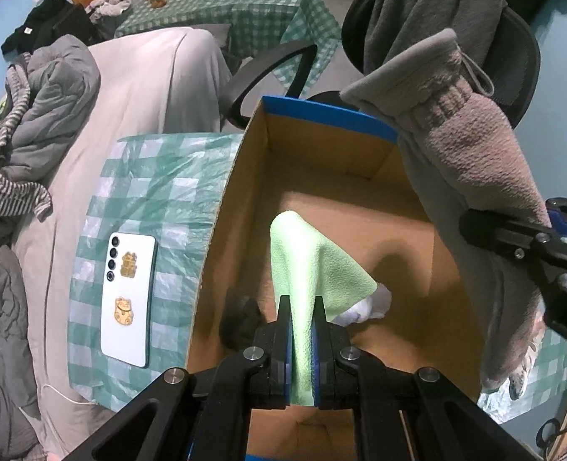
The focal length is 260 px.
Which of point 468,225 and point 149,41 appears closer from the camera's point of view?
point 468,225

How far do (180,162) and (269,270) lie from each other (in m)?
0.18

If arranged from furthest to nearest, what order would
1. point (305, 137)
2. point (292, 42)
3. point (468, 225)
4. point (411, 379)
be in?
point (292, 42) → point (305, 137) → point (468, 225) → point (411, 379)

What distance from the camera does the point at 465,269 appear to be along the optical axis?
0.12 meters

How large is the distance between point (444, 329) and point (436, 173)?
0.19 m

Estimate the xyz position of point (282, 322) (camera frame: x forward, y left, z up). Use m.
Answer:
(0.095, 0.001, -0.036)

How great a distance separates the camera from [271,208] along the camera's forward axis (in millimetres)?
291

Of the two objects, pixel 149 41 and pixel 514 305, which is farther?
pixel 149 41

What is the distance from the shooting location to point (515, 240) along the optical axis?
0.245 feet

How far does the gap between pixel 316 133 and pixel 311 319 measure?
0.619 ft

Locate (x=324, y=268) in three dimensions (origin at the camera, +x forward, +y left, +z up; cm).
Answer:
(12.8, -2.1, -1.9)

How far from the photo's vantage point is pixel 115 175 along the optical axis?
1.015 ft

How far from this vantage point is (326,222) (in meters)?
0.29

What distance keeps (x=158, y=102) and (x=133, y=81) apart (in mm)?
171

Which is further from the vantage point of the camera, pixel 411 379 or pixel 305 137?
pixel 305 137

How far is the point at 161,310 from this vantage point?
264 millimetres

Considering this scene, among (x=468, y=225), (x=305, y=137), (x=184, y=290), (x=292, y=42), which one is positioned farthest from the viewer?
(x=292, y=42)

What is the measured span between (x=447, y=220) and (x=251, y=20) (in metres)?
1.44

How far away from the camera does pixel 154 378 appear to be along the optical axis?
0.24m

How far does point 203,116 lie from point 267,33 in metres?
0.65

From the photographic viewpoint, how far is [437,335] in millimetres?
221

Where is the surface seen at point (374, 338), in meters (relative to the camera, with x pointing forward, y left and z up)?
(0.253, -0.099, -0.119)

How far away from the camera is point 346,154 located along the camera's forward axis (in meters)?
0.26
